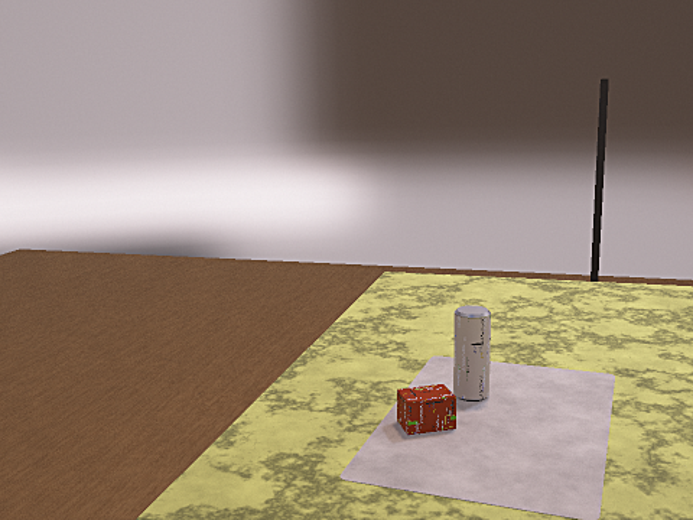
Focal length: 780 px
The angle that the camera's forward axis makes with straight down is 77°.
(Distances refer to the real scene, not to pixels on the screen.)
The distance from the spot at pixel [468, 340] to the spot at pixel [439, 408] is 12.4 centimeters.
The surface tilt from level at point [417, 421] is 90°.
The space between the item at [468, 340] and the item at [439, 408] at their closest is 5.8 centimeters.
